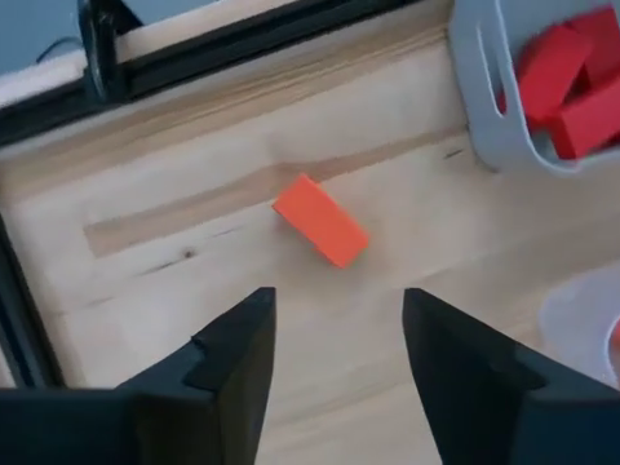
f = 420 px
The object referred to as the orange-red block at pixel (304, 206) is roughly 6.1 centimeters long.
In this image, the depth of the orange-red block at pixel (304, 206) is roughly 26.5 centimeters.
The depth of the crimson block at pixel (599, 115) is 25.6 centimeters.
The width across the orange-red block at pixel (304, 206) works out to 2.7 centimeters.
